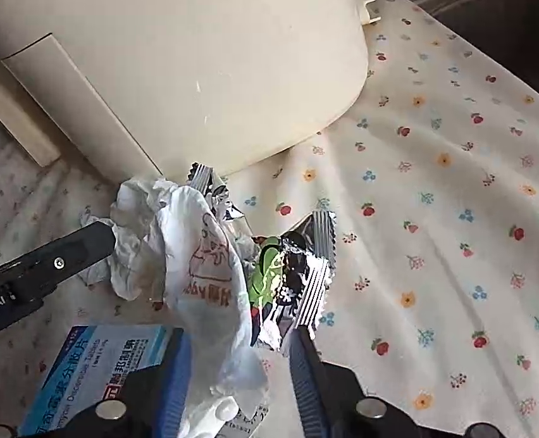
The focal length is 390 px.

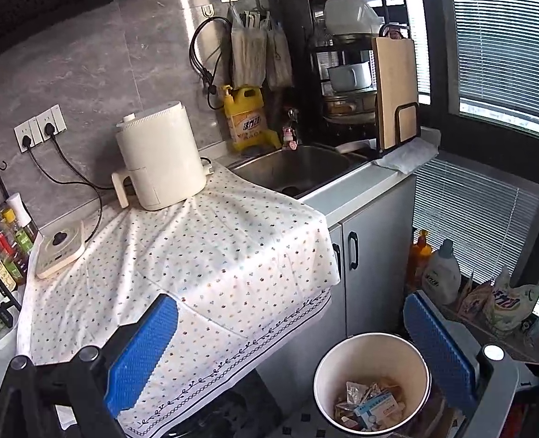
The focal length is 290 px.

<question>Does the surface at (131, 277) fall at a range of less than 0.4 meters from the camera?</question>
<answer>Nope.</answer>
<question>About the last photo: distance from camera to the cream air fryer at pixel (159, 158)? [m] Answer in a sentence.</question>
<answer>In camera coordinates, the cream air fryer at pixel (159, 158) has a depth of 0.682 meters.</answer>
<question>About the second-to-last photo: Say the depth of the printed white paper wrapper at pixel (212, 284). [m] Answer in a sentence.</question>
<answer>In camera coordinates, the printed white paper wrapper at pixel (212, 284) has a depth of 0.151 meters.</answer>
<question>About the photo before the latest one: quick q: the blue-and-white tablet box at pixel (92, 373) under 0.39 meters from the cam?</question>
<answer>Yep.</answer>
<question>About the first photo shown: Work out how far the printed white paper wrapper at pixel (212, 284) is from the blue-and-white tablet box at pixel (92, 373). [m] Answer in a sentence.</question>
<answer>A string stretched from the printed white paper wrapper at pixel (212, 284) to the blue-and-white tablet box at pixel (92, 373) would measure 0.077 meters.</answer>
